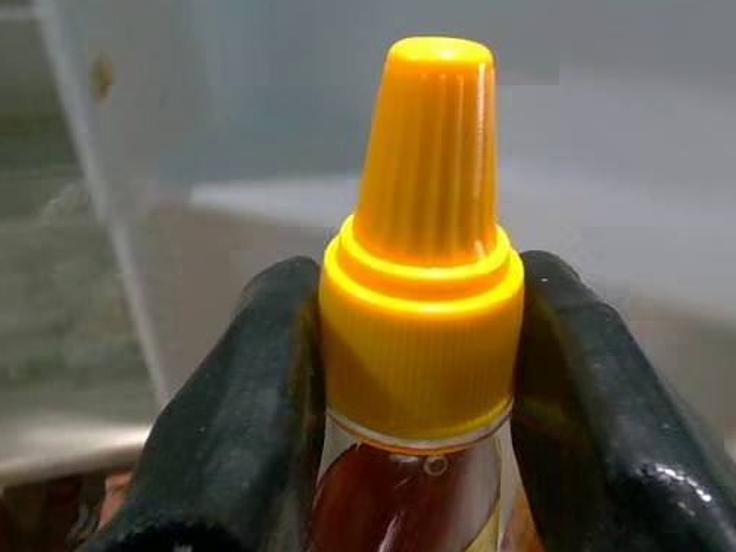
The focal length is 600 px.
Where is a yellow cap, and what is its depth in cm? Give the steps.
Position in the image: (421, 290)
Opposite edges: (421, 37), (421, 440)
Span in the image = 440 − 37 = 403 px
Real span ≈ 5.1 cm
Depth = focal length × real span ÷ span in the image = 600 × 5.1 ÷ 403 = 7.6 cm
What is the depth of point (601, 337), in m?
0.069
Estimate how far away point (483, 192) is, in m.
0.071
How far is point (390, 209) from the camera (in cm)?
7.1
